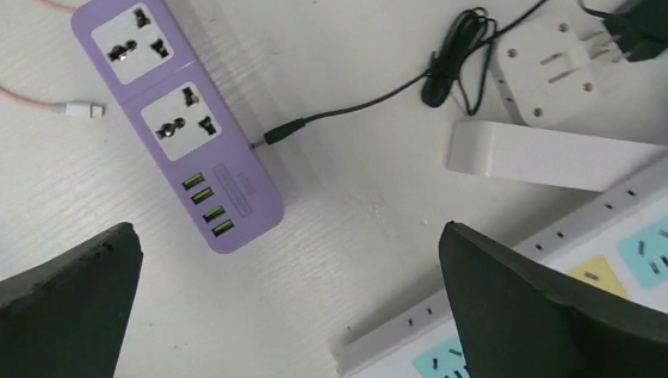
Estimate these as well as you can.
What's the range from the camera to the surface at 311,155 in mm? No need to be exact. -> Measured from the camera, the surface at 311,155 is 319 mm away.
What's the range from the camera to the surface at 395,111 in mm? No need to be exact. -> Measured from the camera, the surface at 395,111 is 323 mm away.
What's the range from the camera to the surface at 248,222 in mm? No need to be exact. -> Measured from the camera, the surface at 248,222 is 288 mm away.
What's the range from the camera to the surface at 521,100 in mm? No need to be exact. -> Measured from the camera, the surface at 521,100 is 318 mm away.
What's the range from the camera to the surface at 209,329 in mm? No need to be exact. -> Measured from the camera, the surface at 209,329 is 322 mm away.
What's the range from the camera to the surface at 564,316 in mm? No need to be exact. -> Measured from the camera, the surface at 564,316 is 86 mm away.
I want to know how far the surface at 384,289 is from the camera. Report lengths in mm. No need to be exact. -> The surface at 384,289 sits 335 mm from the camera.
